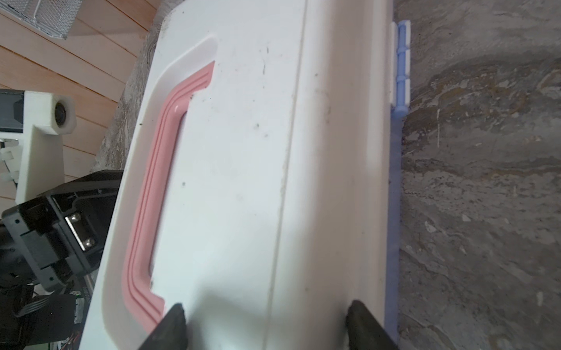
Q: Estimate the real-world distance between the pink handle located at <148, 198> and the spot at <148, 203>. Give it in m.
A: Just about 0.003 m.
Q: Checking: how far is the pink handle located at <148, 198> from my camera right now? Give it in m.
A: Approximately 0.144 m.
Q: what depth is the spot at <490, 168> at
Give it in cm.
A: About 16.4 cm from the camera.
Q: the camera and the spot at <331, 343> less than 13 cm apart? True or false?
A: True
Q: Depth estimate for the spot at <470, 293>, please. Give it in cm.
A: It's 15.5 cm away.
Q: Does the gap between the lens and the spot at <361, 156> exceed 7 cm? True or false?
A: True
